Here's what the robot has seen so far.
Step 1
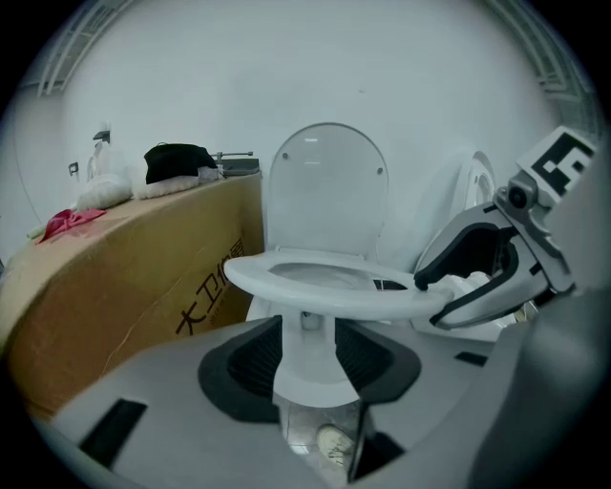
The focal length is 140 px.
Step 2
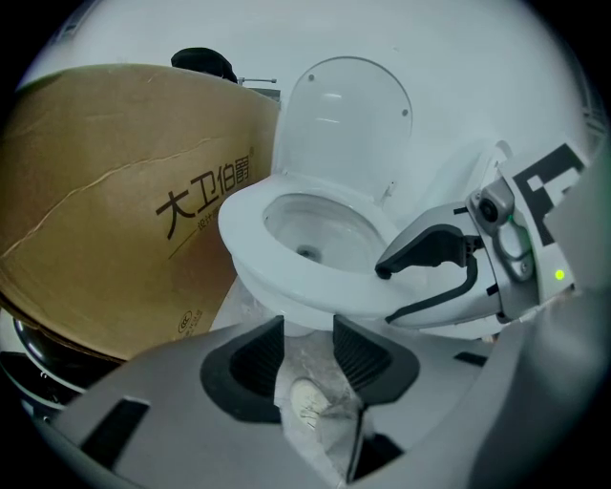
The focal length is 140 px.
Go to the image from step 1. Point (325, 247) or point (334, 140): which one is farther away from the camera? point (325, 247)
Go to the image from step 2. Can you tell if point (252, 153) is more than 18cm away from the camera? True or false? true
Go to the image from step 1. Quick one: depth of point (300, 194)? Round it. 41cm
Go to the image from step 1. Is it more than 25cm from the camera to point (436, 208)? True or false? true
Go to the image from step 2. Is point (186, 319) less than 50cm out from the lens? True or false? true
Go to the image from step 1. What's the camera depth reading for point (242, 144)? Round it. 53cm
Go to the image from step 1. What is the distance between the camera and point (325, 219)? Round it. 45cm
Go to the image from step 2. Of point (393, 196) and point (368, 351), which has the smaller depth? point (368, 351)
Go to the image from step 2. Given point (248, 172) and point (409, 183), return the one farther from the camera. point (409, 183)
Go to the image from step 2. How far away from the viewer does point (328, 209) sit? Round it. 44cm
